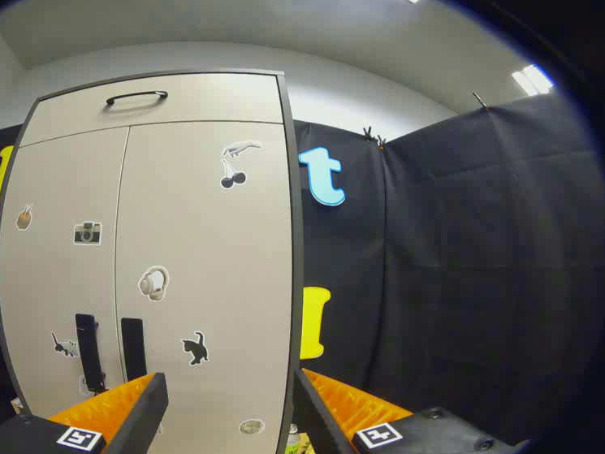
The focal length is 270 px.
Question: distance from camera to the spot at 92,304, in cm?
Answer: ~26.1 centimetres.

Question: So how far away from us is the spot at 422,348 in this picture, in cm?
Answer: ~73.0 centimetres.

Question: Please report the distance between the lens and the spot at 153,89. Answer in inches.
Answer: ~14.4 inches.

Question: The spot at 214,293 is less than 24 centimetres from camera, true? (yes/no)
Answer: No.

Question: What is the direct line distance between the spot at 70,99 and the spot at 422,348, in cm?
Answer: ~123.1 centimetres.

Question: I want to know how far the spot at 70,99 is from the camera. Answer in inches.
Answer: ~12.2 inches.

